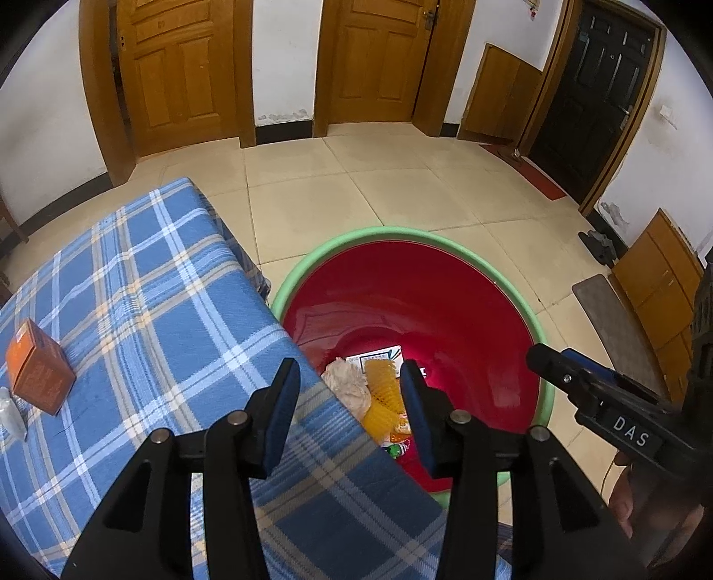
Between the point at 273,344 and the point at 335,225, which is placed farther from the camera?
the point at 335,225

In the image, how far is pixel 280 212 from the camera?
105.3cm

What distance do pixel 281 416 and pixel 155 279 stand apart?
0.547 feet

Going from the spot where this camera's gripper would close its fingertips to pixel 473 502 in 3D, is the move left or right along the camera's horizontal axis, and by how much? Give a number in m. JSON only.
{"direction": "right", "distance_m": 0.027}

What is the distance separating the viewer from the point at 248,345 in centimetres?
15.6

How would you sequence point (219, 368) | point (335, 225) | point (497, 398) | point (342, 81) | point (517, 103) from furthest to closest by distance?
point (517, 103) > point (342, 81) > point (335, 225) > point (497, 398) > point (219, 368)

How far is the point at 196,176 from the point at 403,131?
1437 mm

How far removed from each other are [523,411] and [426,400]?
0.589 ft

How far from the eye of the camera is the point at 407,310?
0.360m

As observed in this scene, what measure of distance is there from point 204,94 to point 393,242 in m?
1.761

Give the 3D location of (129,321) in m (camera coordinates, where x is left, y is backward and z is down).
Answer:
(0.165, -0.152, 0.019)

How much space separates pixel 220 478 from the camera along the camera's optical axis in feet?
0.165

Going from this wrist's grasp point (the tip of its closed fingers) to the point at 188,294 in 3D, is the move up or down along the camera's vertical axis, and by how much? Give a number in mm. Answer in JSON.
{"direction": "up", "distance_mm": 35}

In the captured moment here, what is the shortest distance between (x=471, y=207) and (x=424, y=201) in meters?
0.262

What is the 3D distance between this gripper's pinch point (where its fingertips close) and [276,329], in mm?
62

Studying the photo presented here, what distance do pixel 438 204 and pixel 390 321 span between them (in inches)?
39.50

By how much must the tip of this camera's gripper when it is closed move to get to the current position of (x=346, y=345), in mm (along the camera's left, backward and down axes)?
(9, -273, 39)

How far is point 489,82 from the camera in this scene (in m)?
1.400

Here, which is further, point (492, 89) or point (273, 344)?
point (492, 89)

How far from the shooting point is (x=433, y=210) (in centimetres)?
117.2

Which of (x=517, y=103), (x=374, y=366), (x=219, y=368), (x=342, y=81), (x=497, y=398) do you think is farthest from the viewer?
(x=517, y=103)

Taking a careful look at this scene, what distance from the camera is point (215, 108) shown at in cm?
126.5

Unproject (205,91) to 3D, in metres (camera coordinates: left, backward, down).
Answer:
(0.901, -1.142, -1.244)

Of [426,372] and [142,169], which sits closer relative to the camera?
[426,372]

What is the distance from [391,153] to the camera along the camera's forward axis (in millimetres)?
1472

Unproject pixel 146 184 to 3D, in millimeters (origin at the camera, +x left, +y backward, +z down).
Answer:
(1183, -1140, -635)

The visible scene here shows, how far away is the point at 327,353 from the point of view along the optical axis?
375 millimetres
